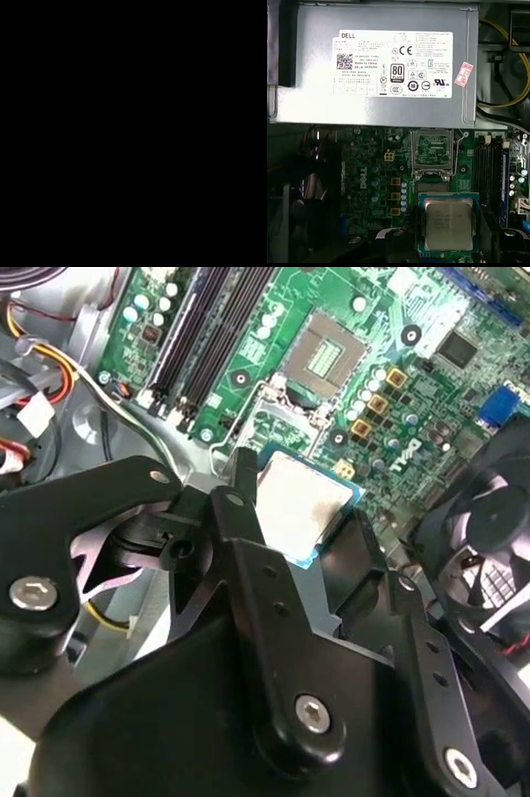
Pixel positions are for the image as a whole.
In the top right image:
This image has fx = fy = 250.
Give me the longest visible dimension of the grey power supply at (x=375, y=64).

My estimate is 0.115 metres.

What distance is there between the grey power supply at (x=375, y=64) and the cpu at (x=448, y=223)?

It's about 0.108 metres.

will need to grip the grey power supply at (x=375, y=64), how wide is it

0.078 metres or so.

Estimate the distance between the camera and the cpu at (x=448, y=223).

The depth is 0.149 metres.

